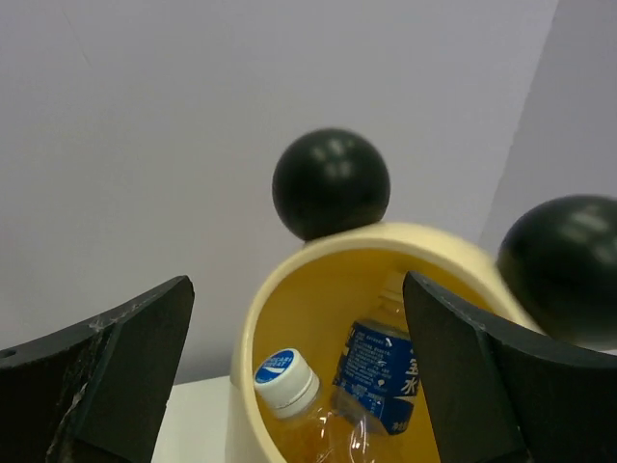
Claim one: the blue-label bottle at (386, 372) sits left of the white cap at (285, 374). Claim two: the blue-label bottle at (386, 372) sits right of the white cap at (285, 374). Which claim is true, the first claim or the second claim? Format: JSON Answer: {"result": "the second claim"}
Of the two ends of the x-interval covering the blue-label bottle at (386, 372) and the white cap at (285, 374), which, right or left, is set by the blue-label bottle at (386, 372)? Format: JSON Answer: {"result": "right"}
